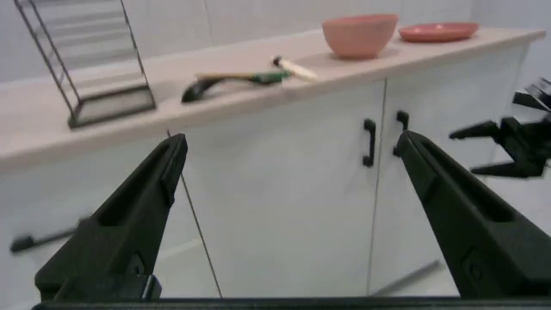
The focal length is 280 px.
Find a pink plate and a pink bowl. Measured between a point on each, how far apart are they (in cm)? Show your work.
Pink plate: pixel (444, 31), depth ≈ 65.4 cm
Pink bowl: pixel (358, 34), depth ≈ 52.5 cm
Gap in the image plane ≈ 24.8 cm
Depth gap = 65.4 - 52.5 = 12.9 cm
Distance = sqrt(gap in the image plane^2 + depth gap^2) = sqrt(24.8^2 + 12.9^2) = 28.0 cm
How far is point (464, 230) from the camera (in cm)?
8.5
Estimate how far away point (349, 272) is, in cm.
74.3
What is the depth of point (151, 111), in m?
0.425
